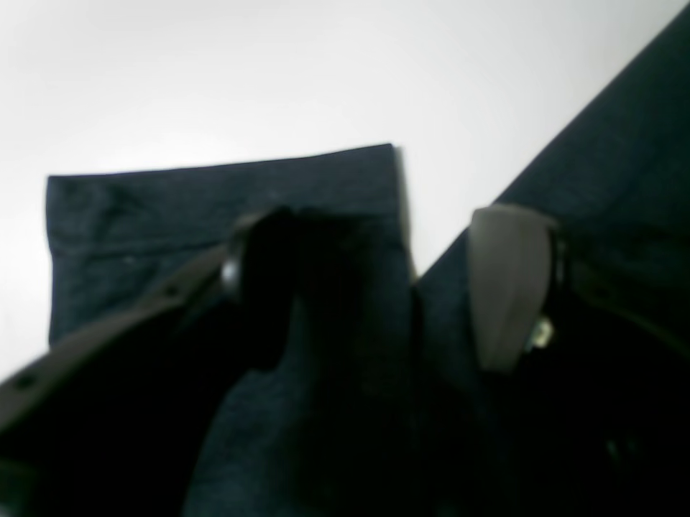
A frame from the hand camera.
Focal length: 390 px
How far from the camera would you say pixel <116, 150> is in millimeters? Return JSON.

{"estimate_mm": 131}

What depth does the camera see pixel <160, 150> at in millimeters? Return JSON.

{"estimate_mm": 129}

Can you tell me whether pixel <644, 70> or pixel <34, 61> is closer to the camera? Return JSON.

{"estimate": "pixel <644, 70>"}

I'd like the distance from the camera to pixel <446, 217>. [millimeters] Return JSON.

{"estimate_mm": 118}

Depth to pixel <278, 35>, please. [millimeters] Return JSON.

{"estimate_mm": 127}

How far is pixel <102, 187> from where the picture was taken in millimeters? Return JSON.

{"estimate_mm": 126}

